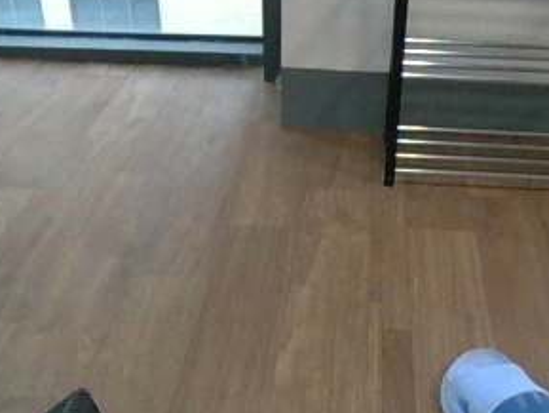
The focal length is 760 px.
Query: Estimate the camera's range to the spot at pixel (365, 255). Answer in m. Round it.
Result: 1.04 meters.
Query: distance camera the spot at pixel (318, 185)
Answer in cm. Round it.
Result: 123 centimeters.
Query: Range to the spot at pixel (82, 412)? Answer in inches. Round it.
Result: 4 inches.
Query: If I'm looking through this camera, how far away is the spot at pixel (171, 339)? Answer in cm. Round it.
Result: 90 centimeters.
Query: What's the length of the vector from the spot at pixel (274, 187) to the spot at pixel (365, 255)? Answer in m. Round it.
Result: 0.25 meters.
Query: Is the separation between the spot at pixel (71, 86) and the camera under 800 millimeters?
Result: No.
